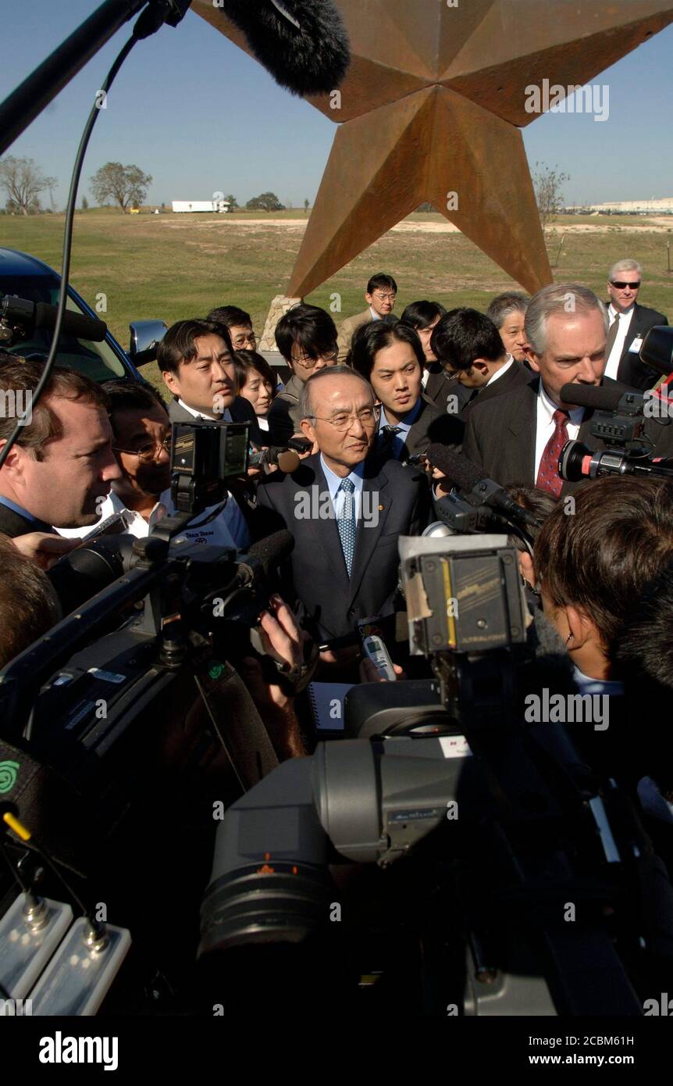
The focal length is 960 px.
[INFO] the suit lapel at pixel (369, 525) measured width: 10 centimeters
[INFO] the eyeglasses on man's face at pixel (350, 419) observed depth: 190 centimeters
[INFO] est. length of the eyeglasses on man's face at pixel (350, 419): 14 centimeters
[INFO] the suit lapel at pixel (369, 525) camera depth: 191 centimeters
